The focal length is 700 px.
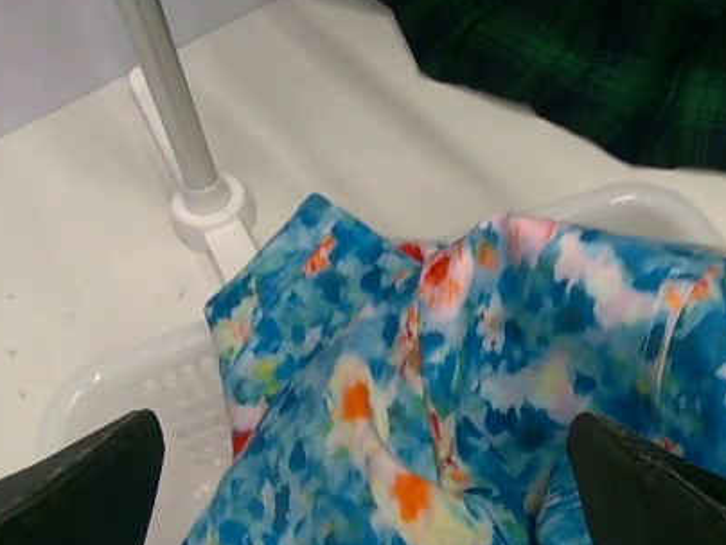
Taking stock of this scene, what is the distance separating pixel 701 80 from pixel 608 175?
96 millimetres

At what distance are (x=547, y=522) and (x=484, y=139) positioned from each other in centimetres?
38.9

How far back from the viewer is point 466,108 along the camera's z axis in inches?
22.77

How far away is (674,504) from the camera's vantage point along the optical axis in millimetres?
96

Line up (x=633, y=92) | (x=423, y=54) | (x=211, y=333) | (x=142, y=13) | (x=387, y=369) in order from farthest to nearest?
1. (x=423, y=54)
2. (x=633, y=92)
3. (x=142, y=13)
4. (x=211, y=333)
5. (x=387, y=369)

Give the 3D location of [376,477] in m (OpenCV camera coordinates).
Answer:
(0.004, 0.066, 0.219)

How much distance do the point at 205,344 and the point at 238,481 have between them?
0.103 meters

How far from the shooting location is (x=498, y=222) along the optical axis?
25.0 cm

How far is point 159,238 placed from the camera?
21.43 inches

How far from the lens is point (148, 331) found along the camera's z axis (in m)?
0.493

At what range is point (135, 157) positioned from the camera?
0.604 metres

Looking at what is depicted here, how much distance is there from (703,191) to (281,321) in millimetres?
331

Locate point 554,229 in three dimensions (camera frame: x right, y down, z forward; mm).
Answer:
(65, -14, 238)

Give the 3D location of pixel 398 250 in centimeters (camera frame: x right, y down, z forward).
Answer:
(1.7, -1.0, 34.5)

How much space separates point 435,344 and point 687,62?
0.392 metres

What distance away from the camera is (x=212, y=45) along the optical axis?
2.244ft

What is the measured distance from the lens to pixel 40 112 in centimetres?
65.6

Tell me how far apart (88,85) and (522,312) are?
553 mm

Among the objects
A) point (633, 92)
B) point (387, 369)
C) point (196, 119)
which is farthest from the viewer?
point (633, 92)

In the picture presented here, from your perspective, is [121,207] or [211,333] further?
[121,207]

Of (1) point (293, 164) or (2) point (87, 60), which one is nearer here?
(1) point (293, 164)

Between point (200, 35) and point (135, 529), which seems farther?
point (200, 35)

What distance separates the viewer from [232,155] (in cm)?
58.7
